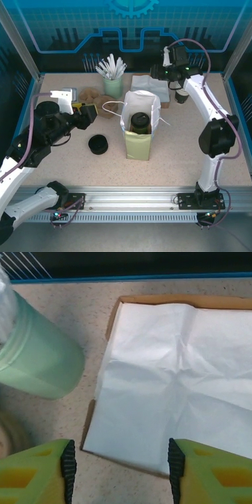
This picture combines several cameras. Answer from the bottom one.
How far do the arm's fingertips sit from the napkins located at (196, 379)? 22.2 centimetres
